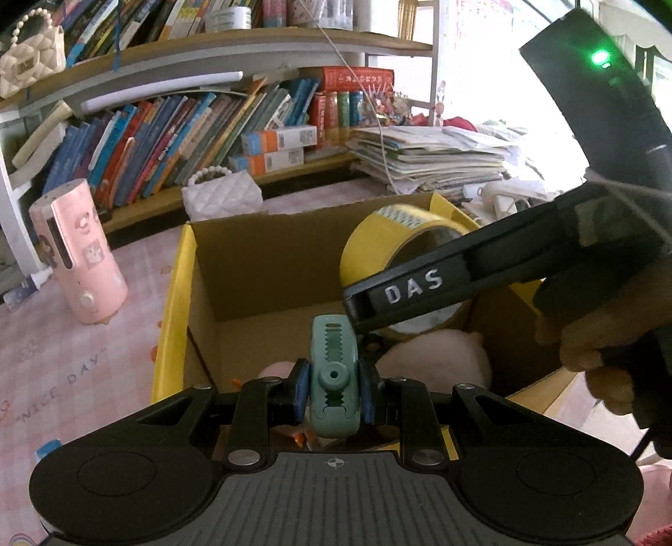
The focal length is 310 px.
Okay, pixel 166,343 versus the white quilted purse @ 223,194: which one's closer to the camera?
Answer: Pixel 166,343.
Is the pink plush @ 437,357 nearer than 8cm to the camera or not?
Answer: No.
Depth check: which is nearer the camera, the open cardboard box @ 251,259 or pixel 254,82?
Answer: The open cardboard box @ 251,259.
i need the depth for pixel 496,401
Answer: 8.0cm.
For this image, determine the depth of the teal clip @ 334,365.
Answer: 12.0cm.
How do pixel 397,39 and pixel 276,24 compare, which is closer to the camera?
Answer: Pixel 276,24.
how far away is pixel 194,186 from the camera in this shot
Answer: 46.7cm.
